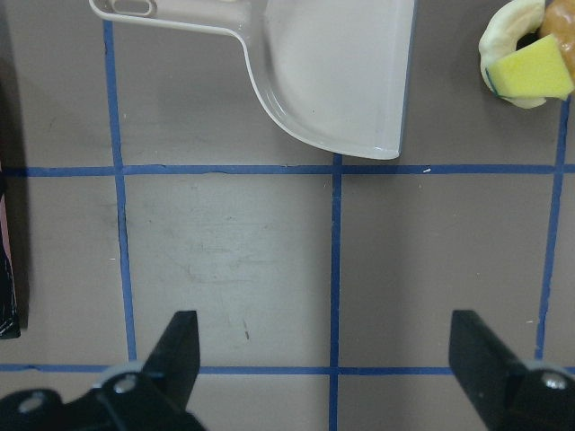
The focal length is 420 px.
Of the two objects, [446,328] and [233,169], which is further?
[446,328]

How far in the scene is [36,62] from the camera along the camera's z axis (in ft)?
1.433

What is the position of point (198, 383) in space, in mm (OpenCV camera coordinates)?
(-117, 205, 506)

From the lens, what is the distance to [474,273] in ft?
1.551

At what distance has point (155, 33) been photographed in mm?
429

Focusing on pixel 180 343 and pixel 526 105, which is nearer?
pixel 180 343

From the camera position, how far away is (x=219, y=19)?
0.380m

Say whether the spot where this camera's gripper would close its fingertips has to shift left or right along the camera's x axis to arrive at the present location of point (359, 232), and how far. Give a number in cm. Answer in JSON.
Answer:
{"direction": "right", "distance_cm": 6.1}

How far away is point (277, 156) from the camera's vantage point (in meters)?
0.452

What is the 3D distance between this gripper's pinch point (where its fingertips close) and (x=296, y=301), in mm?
330

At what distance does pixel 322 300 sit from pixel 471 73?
11.45 inches

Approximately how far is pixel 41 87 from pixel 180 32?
0.522 ft

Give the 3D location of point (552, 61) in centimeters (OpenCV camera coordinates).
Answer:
(23.4, -13.8, 37.8)

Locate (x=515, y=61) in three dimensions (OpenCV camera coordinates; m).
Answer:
(0.201, -0.139, 0.382)

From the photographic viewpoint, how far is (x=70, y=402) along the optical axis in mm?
98

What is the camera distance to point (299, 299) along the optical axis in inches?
19.02

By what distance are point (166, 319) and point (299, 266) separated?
168 mm

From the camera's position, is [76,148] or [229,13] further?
[76,148]

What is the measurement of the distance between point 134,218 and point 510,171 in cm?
41.4

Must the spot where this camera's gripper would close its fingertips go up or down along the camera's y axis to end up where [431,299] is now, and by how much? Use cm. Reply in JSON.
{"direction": "down", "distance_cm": 5.9}

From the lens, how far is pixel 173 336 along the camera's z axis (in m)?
0.123

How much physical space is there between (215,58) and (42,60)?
0.594 ft

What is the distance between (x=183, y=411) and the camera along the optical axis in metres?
0.079

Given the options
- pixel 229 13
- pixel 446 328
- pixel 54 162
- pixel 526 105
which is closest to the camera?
pixel 229 13

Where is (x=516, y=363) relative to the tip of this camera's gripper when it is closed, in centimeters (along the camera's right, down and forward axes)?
(4.7, 0.0, -4.9)

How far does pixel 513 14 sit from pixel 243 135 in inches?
11.24

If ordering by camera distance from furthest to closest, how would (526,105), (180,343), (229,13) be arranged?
(526,105)
(229,13)
(180,343)
